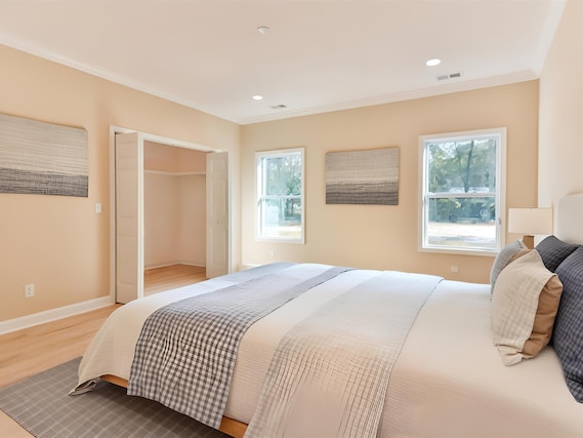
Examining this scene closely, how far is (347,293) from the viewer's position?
2213mm

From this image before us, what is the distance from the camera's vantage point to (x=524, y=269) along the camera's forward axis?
1483mm

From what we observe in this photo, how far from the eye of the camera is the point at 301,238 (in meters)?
5.27

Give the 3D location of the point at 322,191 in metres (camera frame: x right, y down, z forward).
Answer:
(0.49, -0.44, 5.07)

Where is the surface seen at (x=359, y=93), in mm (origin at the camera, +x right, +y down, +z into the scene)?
(933, -1723, 4420)

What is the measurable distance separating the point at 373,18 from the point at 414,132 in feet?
6.64

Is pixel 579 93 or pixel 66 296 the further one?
pixel 66 296

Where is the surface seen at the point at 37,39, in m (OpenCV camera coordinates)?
(-2.41, -1.70, 3.00)

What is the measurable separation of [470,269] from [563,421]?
11.1 feet

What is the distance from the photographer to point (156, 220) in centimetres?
635

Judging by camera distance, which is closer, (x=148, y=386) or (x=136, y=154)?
(x=148, y=386)

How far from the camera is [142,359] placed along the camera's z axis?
1.77m

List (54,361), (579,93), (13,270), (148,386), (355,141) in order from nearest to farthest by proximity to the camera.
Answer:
(148,386)
(579,93)
(54,361)
(13,270)
(355,141)

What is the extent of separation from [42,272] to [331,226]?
3659mm

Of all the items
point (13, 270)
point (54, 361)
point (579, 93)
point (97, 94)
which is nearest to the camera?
point (579, 93)

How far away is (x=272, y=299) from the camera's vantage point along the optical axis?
2063mm

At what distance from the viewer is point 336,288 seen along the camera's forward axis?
93.5 inches

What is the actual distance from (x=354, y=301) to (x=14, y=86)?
12.1 ft

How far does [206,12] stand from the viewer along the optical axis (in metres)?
2.59

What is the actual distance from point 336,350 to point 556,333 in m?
0.88

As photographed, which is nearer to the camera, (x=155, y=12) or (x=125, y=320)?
(x=125, y=320)

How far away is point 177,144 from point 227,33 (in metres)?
2.14

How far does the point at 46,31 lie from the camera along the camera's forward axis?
2857mm
